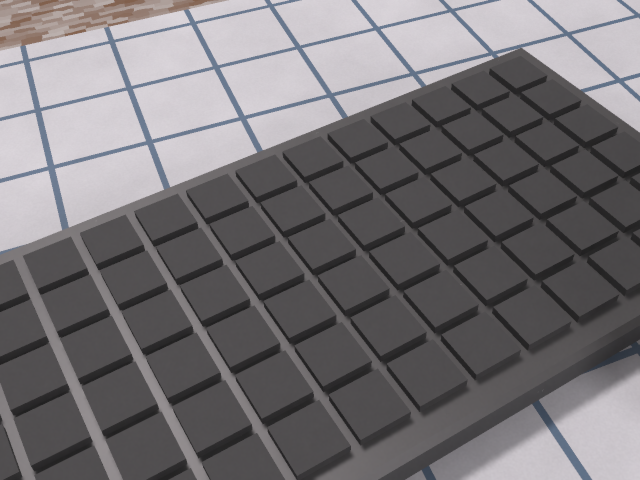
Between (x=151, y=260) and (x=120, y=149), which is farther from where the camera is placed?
(x=120, y=149)

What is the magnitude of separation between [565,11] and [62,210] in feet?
0.813

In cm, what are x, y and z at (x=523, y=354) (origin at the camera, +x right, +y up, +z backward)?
(5.8, -3.3, -22.3)

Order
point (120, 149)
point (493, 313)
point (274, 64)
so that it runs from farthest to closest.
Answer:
point (274, 64) > point (120, 149) > point (493, 313)

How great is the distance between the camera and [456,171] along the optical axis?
271 mm

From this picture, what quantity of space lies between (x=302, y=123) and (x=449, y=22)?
100 millimetres

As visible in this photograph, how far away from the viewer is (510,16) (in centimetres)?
36.9

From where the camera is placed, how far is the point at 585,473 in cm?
21.3

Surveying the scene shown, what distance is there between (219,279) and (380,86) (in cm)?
13.4

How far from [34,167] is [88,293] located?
0.293ft

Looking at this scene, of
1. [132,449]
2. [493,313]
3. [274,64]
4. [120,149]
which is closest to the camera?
[132,449]

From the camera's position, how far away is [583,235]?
0.249 m

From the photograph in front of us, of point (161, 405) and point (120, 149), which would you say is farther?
point (120, 149)

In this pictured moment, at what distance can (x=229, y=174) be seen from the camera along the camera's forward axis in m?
0.278

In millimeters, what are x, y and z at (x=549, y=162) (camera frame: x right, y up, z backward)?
(81, 27, -276)

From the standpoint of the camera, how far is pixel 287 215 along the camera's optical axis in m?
0.259

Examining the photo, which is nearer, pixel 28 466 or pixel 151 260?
pixel 28 466

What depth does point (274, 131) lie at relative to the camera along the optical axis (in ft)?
1.034

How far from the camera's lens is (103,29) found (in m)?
0.370

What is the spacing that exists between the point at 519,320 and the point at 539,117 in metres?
0.097

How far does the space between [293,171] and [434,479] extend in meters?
0.118

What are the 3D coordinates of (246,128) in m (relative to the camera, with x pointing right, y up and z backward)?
(-0.030, 0.045, -0.317)

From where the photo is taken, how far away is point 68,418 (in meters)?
0.209
